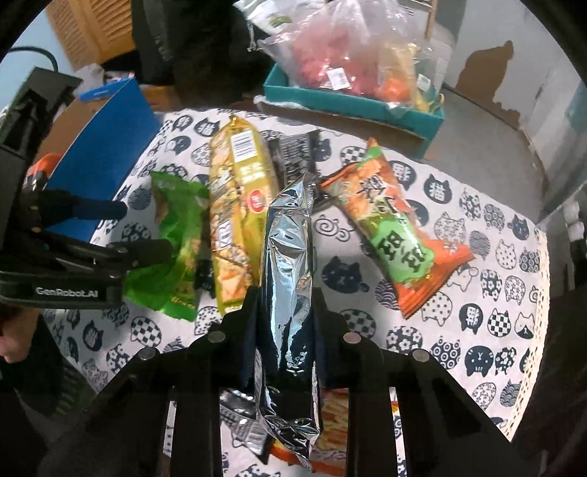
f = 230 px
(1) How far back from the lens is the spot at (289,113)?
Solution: About 15.8 in.
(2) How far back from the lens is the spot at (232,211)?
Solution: About 7.8 in.
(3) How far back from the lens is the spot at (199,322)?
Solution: About 7.8 in.
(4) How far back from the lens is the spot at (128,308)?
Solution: About 7.6 in.
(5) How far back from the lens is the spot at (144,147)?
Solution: About 11.3 in.
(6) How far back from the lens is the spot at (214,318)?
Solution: About 7.9 in.
